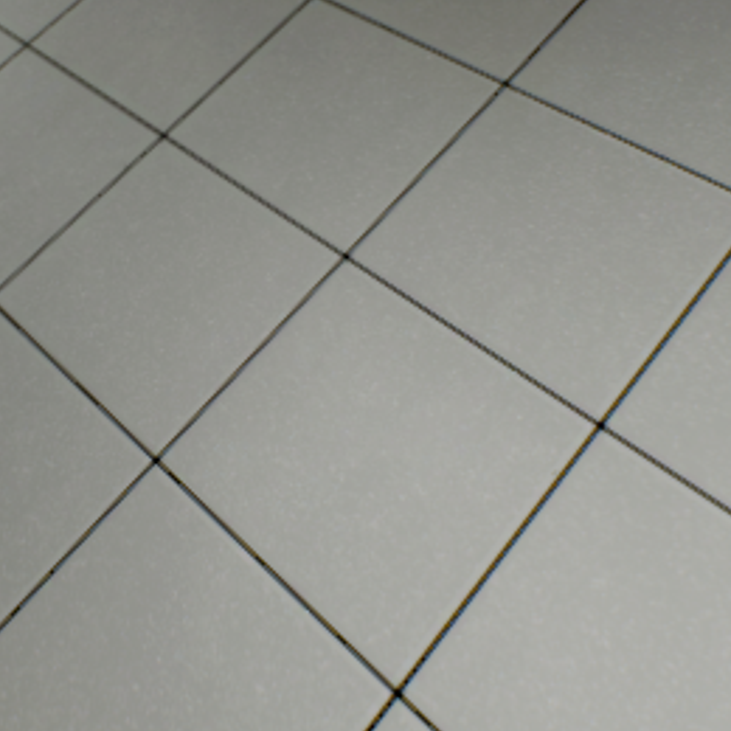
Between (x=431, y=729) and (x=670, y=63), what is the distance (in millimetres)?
1260

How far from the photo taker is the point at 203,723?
4.56 feet

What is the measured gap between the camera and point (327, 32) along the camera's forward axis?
6.29ft

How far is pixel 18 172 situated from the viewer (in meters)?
1.82

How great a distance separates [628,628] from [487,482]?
25cm

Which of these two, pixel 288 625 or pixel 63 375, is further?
pixel 63 375

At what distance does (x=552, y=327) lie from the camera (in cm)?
161

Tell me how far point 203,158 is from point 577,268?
2.44 feet

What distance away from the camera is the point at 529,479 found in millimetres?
1508

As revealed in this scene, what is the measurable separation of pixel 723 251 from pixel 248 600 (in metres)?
0.96

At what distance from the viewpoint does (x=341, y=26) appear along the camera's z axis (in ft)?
6.31

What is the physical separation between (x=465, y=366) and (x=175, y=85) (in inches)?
34.9

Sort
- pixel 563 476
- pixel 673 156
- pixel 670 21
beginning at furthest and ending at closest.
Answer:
1. pixel 670 21
2. pixel 673 156
3. pixel 563 476

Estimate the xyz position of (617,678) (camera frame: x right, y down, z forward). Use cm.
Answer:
(31, 39, 140)

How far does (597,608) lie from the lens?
143cm

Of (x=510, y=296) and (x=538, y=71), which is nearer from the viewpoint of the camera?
(x=510, y=296)

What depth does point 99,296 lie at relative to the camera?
168 centimetres

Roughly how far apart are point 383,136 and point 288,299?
0.40 meters

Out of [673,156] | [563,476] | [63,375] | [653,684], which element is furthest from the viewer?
[673,156]

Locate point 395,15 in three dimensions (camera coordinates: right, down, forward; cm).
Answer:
(7, -77, 192)

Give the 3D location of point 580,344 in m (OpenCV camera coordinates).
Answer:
(0.33, -0.05, 1.59)

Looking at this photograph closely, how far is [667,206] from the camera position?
169 centimetres

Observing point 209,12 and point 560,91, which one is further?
point 209,12
